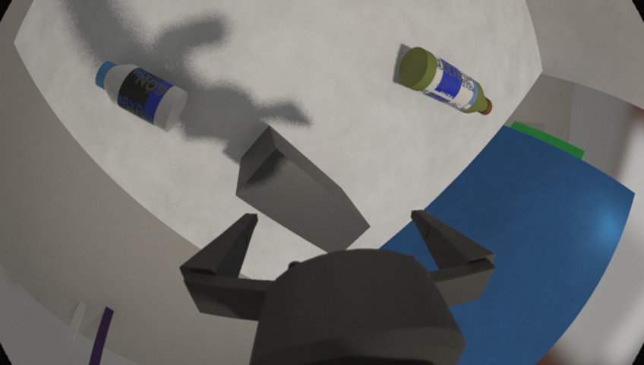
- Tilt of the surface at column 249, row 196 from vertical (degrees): 90
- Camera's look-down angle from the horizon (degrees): 59
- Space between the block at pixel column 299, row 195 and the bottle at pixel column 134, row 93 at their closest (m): 0.089
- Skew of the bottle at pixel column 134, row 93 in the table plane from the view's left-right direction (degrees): 35
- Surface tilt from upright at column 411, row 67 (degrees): 0
